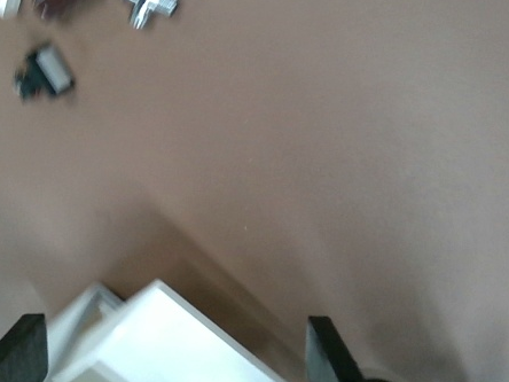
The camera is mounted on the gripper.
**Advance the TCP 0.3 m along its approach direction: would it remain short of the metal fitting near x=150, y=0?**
No.

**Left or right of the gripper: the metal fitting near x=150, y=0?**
Confirmed: left.

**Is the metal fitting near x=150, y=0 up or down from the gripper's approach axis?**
You'd move up.

